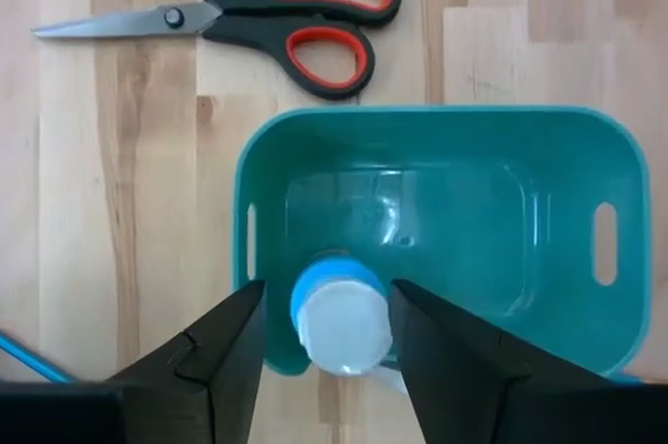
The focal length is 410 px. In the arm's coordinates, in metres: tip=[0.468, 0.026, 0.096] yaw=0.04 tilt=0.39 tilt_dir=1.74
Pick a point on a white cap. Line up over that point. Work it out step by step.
White cap: pixel (340, 327)
Spot straight below the gripper: (329, 292)
Offset right in the picture ≈ 0.003 m
Offset up in the picture ≈ -0.009 m
Picture right, in the arm's axes = (cos(yaw), sin(yaw)) = (cos(0.04), sin(0.04)) = (0.999, 0.040)
Picture up, in the arm's axes = (-sin(yaw), cos(yaw)) = (-0.040, 0.999)
Move = offset right · picture right + offset up · picture up = 0.003 · (0.999, 0.040) + (-0.009) · (-0.040, 0.999) = (0.003, -0.009) m
Target = tip + move = (0.468, 0.026) + (0.003, -0.009) = (0.471, 0.017) m
Length of the move = √(0.003² + (-0.009)²) = 0.009 m
Lined up before the move (within 0.02 m)? 0.009 < 0.02, so yes
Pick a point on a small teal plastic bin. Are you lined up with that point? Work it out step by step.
Small teal plastic bin: pixel (440, 114)
Spot straight below the gripper: (329, 292)
Offset right in the picture ≈ 0.045 m
Offset up in the picture ≈ 0.063 m
Picture right, in the arm's axes = (cos(yaw), sin(yaw)) = (cos(0.04), sin(0.04)) = (0.999, 0.040)
Picture up, in the arm's axes = (-sin(yaw), cos(yaw)) = (-0.040, 0.999)
Move = offset right · picture right + offset up · picture up = 0.045 · (0.999, 0.040) + 0.063 · (-0.040, 0.999) = (0.042, 0.065) m
Target = tip + move = (0.468, 0.026) + (0.042, 0.065) = (0.510, 0.091) m
Length of the move = √(0.042² + 0.065²) = 0.077 m
Lined up (within 0.02 m)? 0.077 ≥ 0.02, so no
